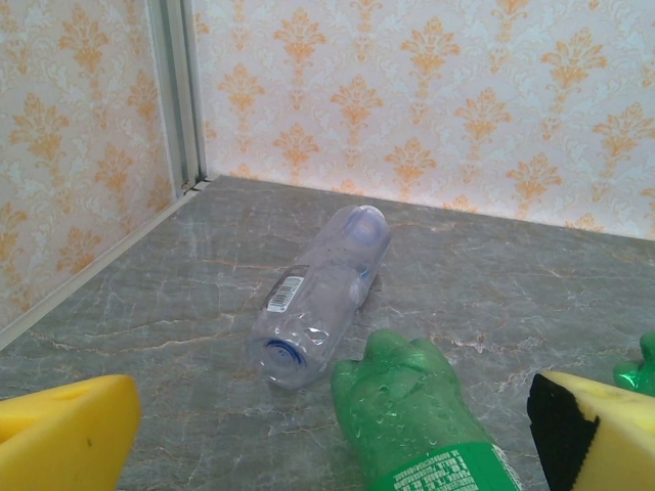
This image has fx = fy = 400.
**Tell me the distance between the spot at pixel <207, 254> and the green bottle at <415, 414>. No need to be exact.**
Approx. 24 centimetres

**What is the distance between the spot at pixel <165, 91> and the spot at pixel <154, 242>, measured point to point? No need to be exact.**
Approx. 22 centimetres

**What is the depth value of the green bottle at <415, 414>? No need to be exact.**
Approx. 17 centimetres

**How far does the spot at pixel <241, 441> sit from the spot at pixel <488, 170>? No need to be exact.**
Approx. 40 centimetres

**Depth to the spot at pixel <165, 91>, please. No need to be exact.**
Approx. 48 centimetres

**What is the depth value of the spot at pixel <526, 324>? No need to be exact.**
Approx. 30 centimetres

